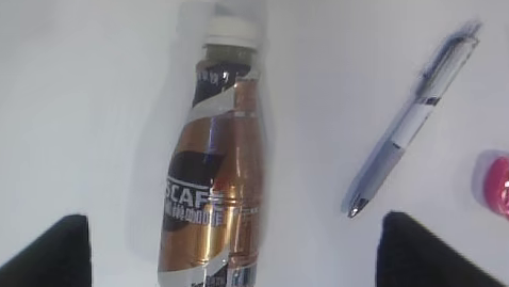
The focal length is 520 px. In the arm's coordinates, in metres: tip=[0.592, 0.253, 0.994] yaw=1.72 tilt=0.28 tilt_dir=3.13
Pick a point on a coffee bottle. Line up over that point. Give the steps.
Coffee bottle: at (215, 195)
Spot straight below the gripper: (217, 141)
Error right in the image ≈ 0.000 m
Error up in the image ≈ -0.028 m
Image right, in the arm's axes = (cos(yaw), sin(yaw)) = (cos(1.72), sin(1.72)) = (-0.149, 0.989)
Image up, in the arm's axes = (-sin(yaw), cos(yaw)) = (-0.989, -0.149)
Move = error right · image right + error up · image up = 0.000 · (-0.149, 0.989) + (-0.028) · (-0.989, -0.149) = (0.028, 0.004) m
Goal = tip + move = (0.592, 0.253) + (0.028, 0.004) = (0.620, 0.257) m
Distance to move = √(0.028² + 0.004²) = 0.028 m
Already lined up (within 0.02 m)? 0.028 ≥ 0.02, so no
